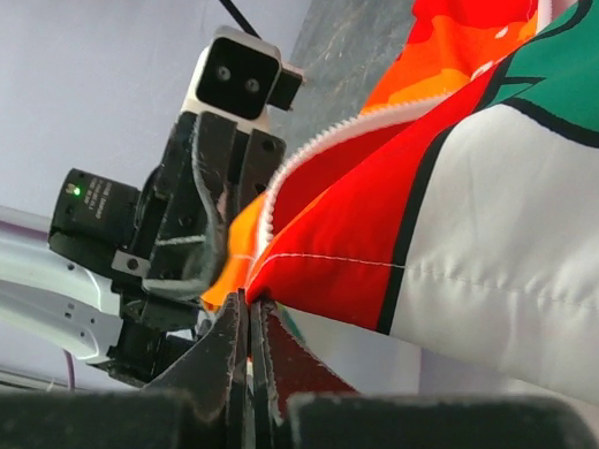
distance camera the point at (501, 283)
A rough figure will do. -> 166 mm
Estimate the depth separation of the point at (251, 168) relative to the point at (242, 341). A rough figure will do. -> 151 mm
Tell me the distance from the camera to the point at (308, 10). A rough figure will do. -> 803 mm
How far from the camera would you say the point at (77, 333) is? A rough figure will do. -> 508 mm
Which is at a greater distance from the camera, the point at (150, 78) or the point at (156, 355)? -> the point at (150, 78)
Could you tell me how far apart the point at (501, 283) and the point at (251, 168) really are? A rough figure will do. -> 134 mm
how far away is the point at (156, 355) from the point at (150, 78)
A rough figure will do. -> 468 mm
